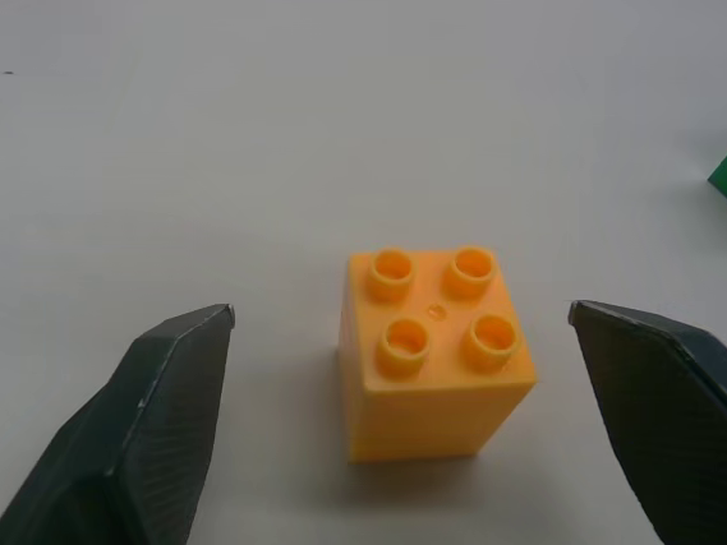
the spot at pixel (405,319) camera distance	4 inches
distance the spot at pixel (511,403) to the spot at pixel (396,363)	1 inch
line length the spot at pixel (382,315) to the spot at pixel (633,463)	2 inches
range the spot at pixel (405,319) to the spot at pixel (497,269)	1 inch
